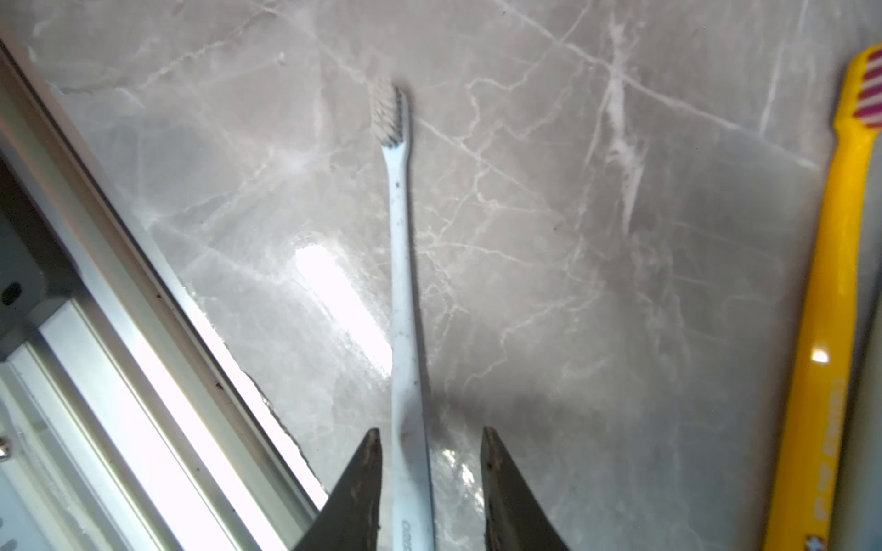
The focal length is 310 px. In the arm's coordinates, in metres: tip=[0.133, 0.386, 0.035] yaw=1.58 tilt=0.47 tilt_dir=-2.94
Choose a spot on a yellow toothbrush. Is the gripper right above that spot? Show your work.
Yellow toothbrush: pixel (797, 531)
Going straight down, the gripper lands at: (439, 412)
Error right in the picture ≈ 0.115 m
Error up in the picture ≈ -0.026 m
Picture right, in the arm's axes = (cos(yaw), sin(yaw)) = (cos(1.58), sin(1.58)) = (-0.009, 1.000)
Picture up, in the arm's axes = (-sin(yaw), cos(yaw)) = (-1.000, -0.009)
Move = error right * picture right + error up * picture up = 0.115 * (-0.009, 1.000) + (-0.026) * (-1.000, -0.009) = (0.025, 0.115) m
Target = tip + move = (0.133, 0.386) + (0.025, 0.115) = (0.158, 0.501) m
Distance to move = sqrt(0.025^2 + 0.115^2) = 0.118 m
Lined up (within 0.02 m)? 0.118 >= 0.02, so no
